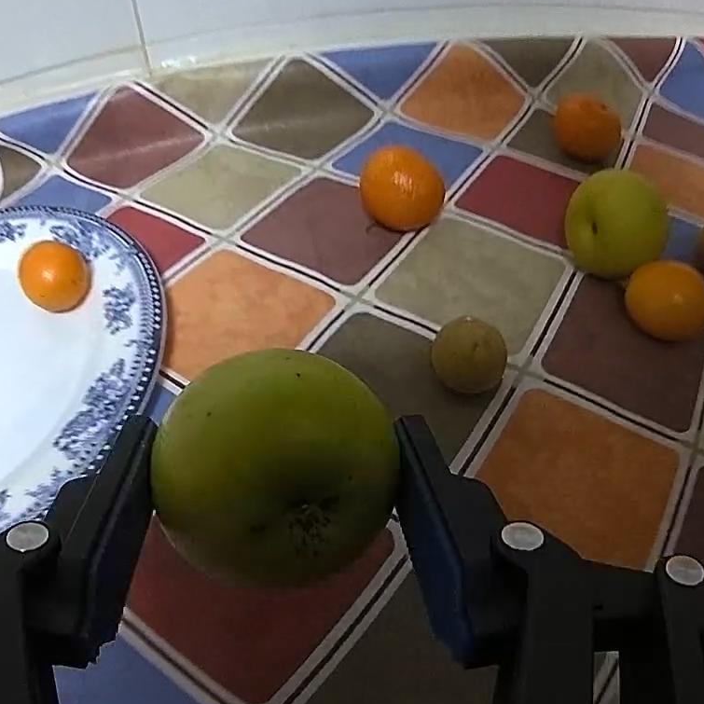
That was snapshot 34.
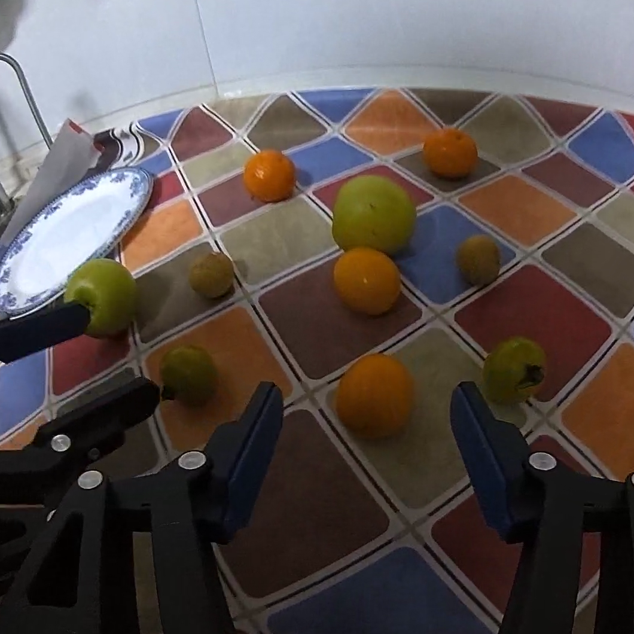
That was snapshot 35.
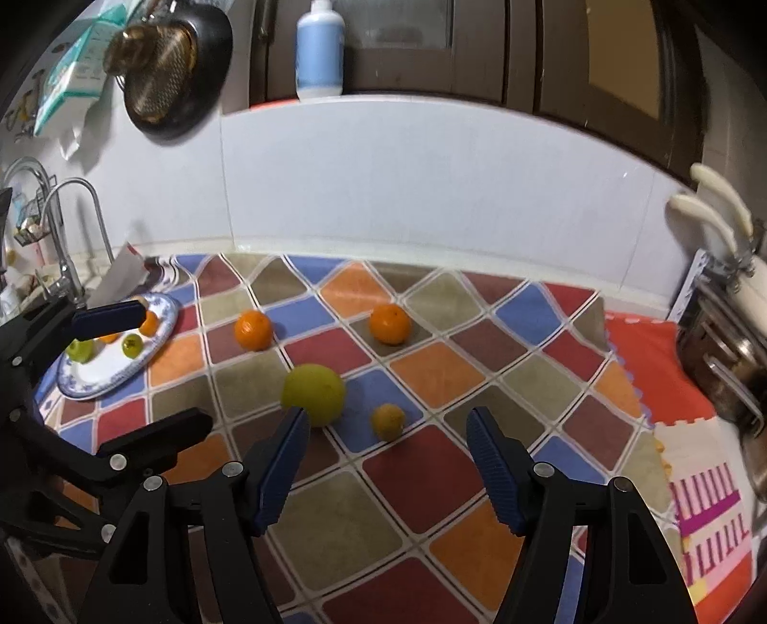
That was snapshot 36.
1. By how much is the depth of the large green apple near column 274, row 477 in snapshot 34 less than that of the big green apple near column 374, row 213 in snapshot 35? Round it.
10 cm
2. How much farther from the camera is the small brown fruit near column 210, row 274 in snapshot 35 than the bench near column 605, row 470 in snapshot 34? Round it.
3 cm
